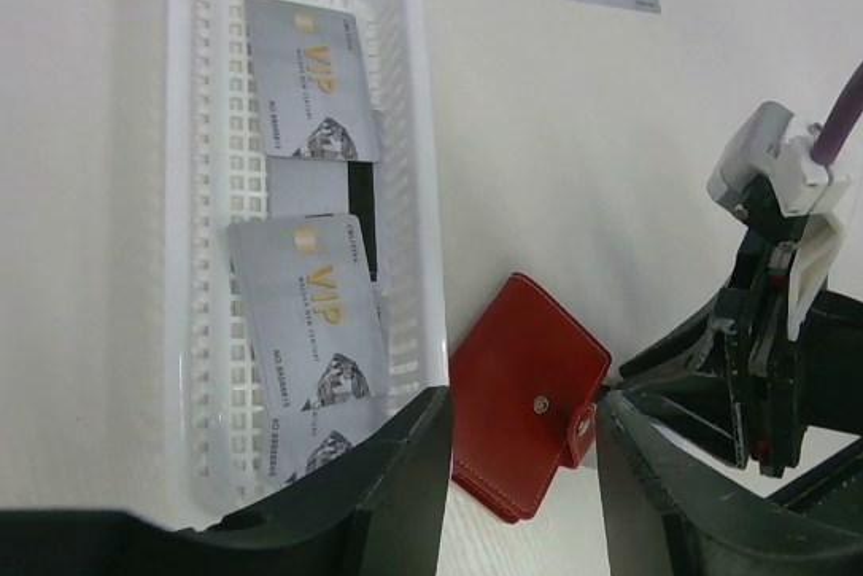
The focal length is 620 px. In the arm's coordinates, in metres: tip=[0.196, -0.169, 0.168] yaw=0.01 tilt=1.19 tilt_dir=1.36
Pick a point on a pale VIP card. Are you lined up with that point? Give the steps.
Pale VIP card: at (302, 266)
Spot straight below the gripper: (358, 448)
Offset right in the picture: about -0.034 m
Offset up in the picture: about 0.077 m
Picture right, in the arm's axes = (cos(yaw), sin(yaw)) = (cos(0.01), sin(0.01)) = (1.000, 0.010)
Picture up, in the arm's axes = (-sin(yaw), cos(yaw)) = (-0.010, 1.000)
Move = offset right * picture right + offset up * picture up = -0.034 * (1.000, 0.010) + 0.077 * (-0.010, 1.000) = (-0.035, 0.077) m
Target = tip + move = (0.196, -0.169) + (-0.035, 0.077) = (0.161, -0.092) m
Distance to move = sqrt((-0.035)^2 + 0.077^2) = 0.085 m
Lined up (within 0.02 m)? 0.085 >= 0.02, so no
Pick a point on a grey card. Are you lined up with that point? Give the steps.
Grey card: at (305, 48)
Spot straight below the gripper: (358, 448)
Offset right in the picture: about -0.044 m
Offset up in the picture: about 0.187 m
Picture right, in the arm's axes = (cos(yaw), sin(yaw)) = (cos(0.01), sin(0.01)) = (1.000, 0.010)
Picture up, in the arm's axes = (-sin(yaw), cos(yaw)) = (-0.010, 1.000)
Move = offset right * picture right + offset up * picture up = -0.044 * (1.000, 0.010) + 0.187 * (-0.010, 1.000) = (-0.046, 0.187) m
Target = tip + move = (0.196, -0.169) + (-0.046, 0.187) = (0.150, 0.018) m
Distance to move = sqrt((-0.046)^2 + 0.187^2) = 0.193 m
Lined up (within 0.02 m)? 0.193 >= 0.02, so no
